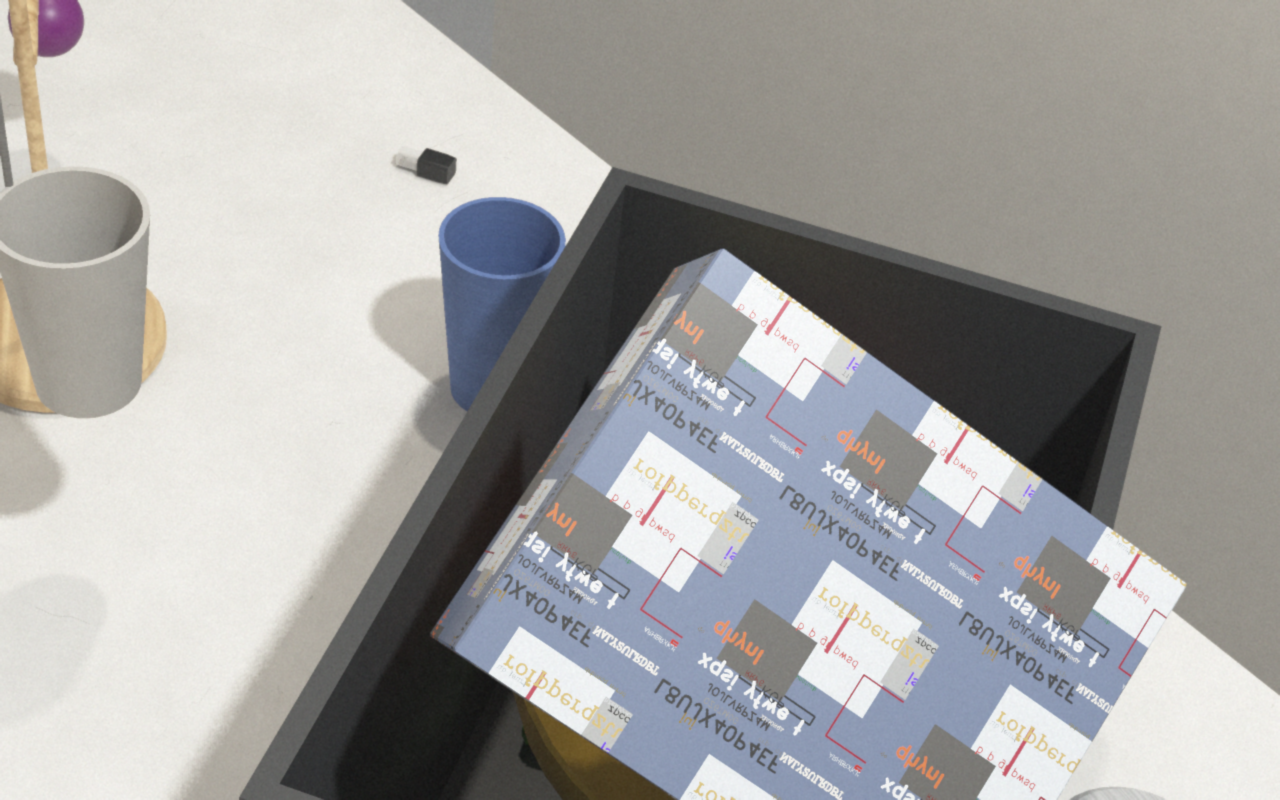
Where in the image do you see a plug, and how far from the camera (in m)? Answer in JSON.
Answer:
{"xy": [428, 163], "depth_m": 1.283}

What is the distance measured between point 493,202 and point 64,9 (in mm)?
285

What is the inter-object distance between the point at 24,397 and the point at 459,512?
37.9cm

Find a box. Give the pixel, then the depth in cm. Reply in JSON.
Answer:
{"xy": [802, 574], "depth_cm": 70.0}

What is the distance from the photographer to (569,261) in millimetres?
913

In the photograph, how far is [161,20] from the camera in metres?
1.387

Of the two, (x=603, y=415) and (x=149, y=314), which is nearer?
(x=603, y=415)

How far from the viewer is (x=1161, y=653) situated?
42.28 inches

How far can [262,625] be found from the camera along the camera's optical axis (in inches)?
40.55

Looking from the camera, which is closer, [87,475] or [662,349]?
[662,349]

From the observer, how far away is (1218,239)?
1.411 m

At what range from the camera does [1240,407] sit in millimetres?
1460

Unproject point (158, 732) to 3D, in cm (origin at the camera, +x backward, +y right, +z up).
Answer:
(-97.8, -22.8, -15.7)

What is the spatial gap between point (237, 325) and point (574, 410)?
276mm

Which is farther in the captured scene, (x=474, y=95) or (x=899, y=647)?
(x=474, y=95)

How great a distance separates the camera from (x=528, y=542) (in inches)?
26.76

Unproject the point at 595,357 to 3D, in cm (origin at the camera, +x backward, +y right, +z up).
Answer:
(-100.8, -2.2, 2.1)

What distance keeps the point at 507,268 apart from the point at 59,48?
0.970 feet

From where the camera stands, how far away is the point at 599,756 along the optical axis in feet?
2.765
